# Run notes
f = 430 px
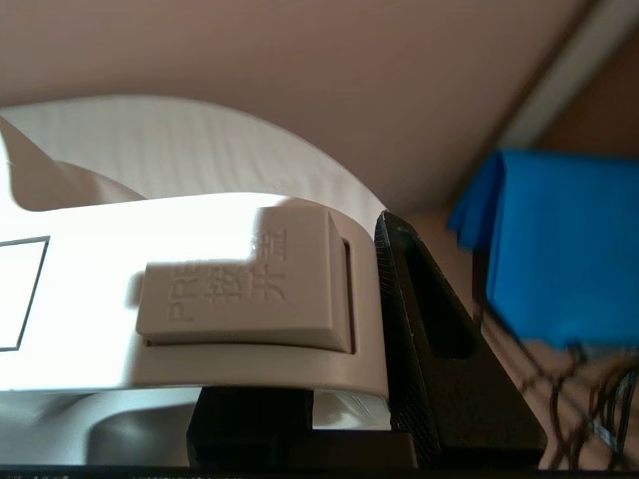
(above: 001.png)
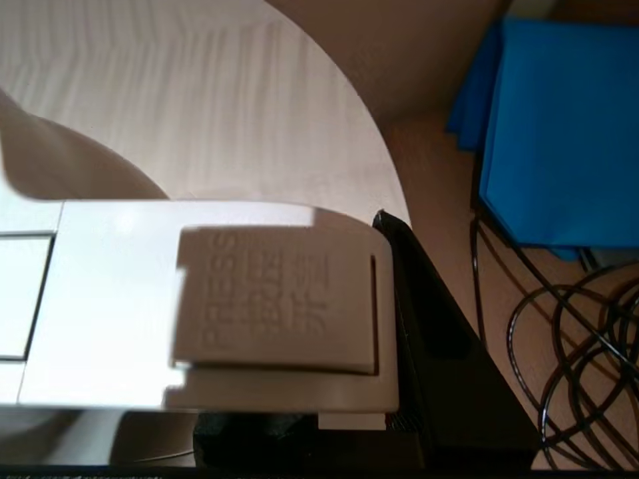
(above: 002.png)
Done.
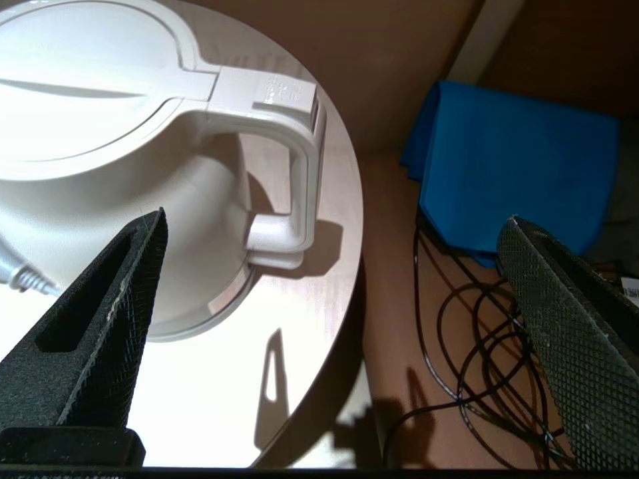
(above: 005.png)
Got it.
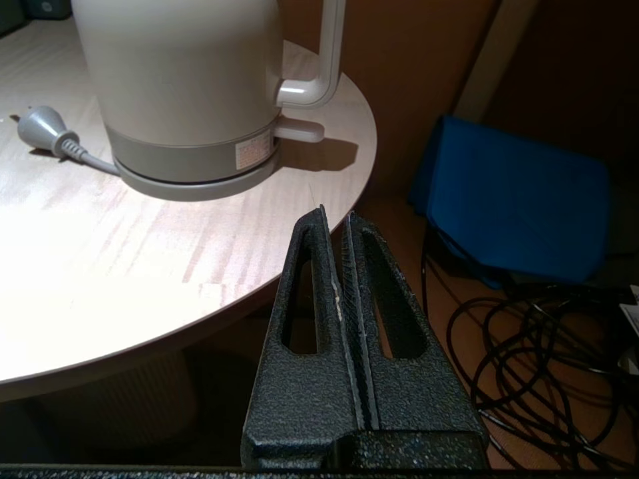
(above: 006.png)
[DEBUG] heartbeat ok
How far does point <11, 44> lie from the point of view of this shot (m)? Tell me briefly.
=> Point <11, 44> appears at a camera distance of 0.526 m.
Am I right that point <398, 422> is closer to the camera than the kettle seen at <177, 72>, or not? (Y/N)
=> Y
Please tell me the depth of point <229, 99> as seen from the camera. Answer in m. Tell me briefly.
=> From the lens, point <229, 99> is about 0.281 m away.
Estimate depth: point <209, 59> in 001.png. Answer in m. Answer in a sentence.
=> The image puts point <209, 59> in 001.png at a depth of 0.445 m.
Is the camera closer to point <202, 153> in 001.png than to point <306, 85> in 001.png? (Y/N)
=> Y
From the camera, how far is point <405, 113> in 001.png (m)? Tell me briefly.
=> The camera is separated from point <405, 113> in 001.png by 0.566 m.
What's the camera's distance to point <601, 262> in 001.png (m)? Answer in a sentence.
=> The range from the camera to point <601, 262> in 001.png is 0.569 m.
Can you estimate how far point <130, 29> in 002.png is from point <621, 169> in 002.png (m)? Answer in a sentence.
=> A straight line from point <621, 169> in 002.png to point <130, 29> in 002.png would be 0.506 m long.
